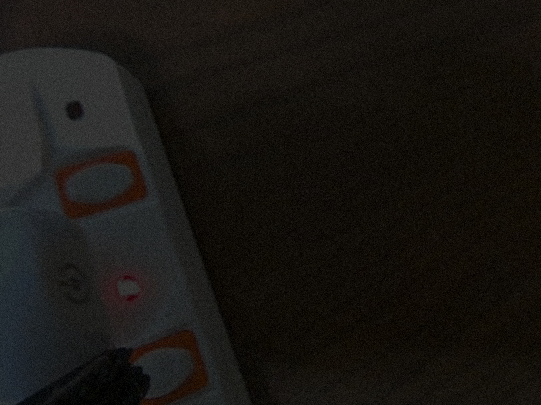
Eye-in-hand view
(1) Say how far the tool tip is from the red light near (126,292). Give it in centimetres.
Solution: around 6.3 cm
